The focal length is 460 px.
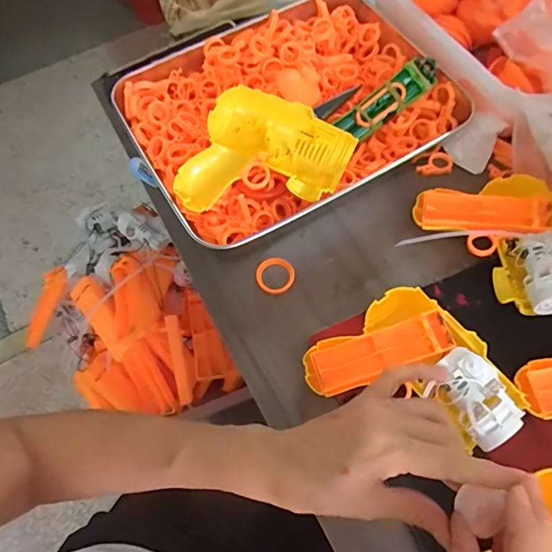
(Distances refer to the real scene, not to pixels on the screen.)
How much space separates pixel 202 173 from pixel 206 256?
76mm

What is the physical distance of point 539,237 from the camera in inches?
15.52

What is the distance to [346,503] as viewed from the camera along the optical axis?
0.885ft

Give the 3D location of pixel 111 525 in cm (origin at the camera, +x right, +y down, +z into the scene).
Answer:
(-16.2, 24.5, 45.2)

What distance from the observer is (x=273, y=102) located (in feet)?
1.397

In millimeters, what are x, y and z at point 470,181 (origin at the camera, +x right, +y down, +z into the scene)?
(201, -97, 475)

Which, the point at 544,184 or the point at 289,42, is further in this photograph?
the point at 289,42

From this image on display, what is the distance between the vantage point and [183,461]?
0.303 m

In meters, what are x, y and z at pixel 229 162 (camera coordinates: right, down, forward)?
(-0.043, -0.103, 0.418)

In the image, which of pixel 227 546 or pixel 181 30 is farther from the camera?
pixel 181 30

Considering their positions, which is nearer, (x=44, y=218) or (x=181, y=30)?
(x=181, y=30)

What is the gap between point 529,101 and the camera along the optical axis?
0.382 m

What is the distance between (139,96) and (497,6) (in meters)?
0.374

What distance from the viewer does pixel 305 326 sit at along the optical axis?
39.6 cm

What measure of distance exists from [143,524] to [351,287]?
309 millimetres

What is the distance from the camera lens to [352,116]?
17.87 inches

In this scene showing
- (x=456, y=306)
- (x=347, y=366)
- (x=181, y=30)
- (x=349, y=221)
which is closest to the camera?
(x=347, y=366)

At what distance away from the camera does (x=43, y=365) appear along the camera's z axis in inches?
44.35

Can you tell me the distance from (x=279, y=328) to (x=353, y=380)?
0.076 metres

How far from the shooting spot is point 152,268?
1.742ft

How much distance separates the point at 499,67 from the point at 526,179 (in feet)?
0.448

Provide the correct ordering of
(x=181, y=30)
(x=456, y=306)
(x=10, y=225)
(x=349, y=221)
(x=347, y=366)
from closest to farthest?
(x=347, y=366)
(x=456, y=306)
(x=349, y=221)
(x=181, y=30)
(x=10, y=225)

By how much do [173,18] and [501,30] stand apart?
17.51 inches
